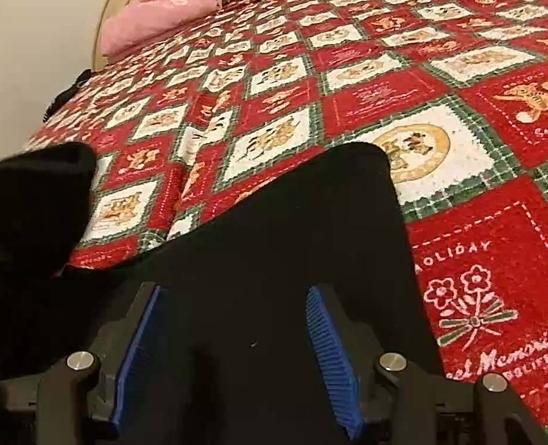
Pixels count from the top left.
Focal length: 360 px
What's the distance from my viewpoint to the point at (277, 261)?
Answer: 15.0 centimeters
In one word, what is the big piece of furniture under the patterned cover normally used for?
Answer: Sleeping
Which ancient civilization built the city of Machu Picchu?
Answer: The Inca
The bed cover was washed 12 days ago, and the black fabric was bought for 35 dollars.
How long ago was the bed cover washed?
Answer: 12 days ago
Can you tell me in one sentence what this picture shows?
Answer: A gripper with blue pads is held over a piece of black fabric lying on a bed with a red and white holiday-themed cover.
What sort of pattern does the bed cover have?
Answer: Patchwork-style squares with festive pictures
